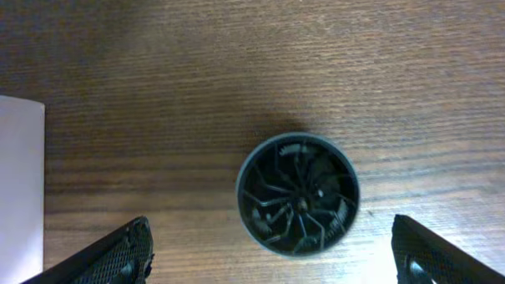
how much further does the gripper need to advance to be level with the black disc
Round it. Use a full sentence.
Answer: The forward distance from the fingertips along the approach axis to the black disc is 0.02 m.
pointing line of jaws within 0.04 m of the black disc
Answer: Yes
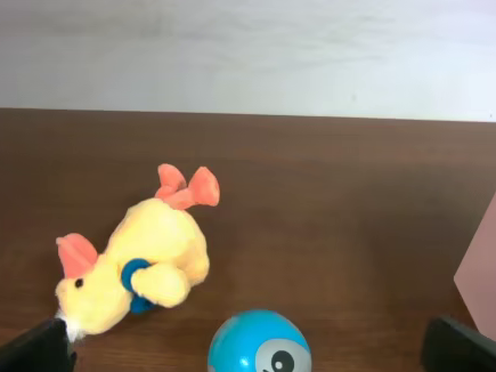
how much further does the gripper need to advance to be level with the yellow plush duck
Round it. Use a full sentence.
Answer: The forward distance from the fingertips along the approach axis to the yellow plush duck is 0.13 m.
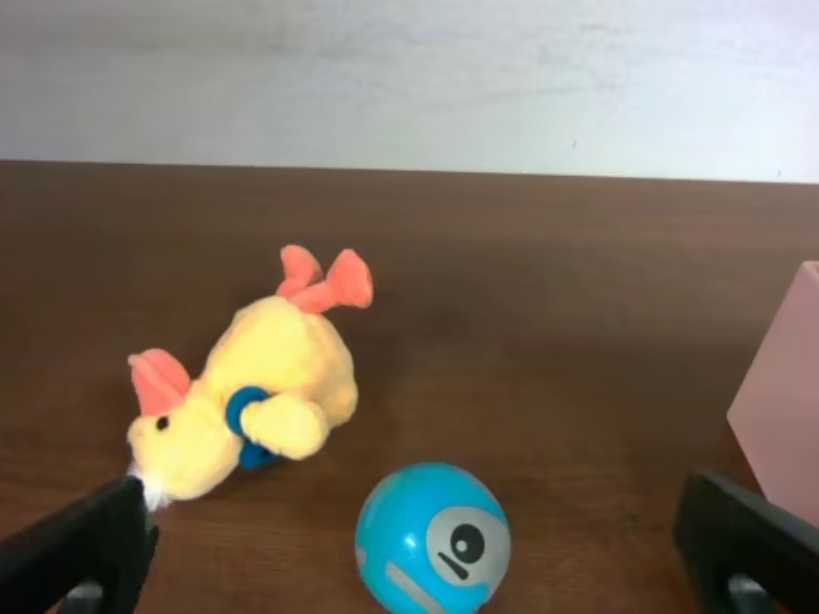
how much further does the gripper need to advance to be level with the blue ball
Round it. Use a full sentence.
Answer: The forward distance from the fingertips along the approach axis to the blue ball is 0.06 m.
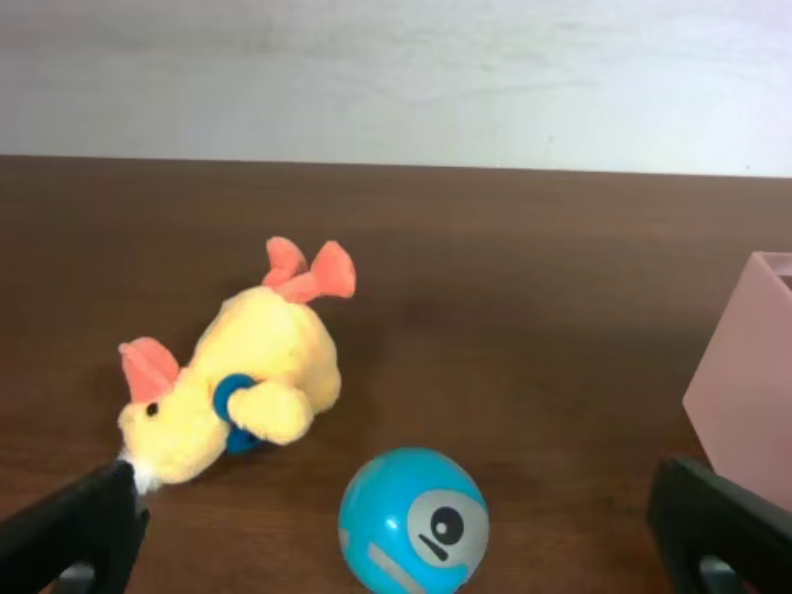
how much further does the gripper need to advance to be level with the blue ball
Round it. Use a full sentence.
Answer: The forward distance from the fingertips along the approach axis to the blue ball is 0.06 m.
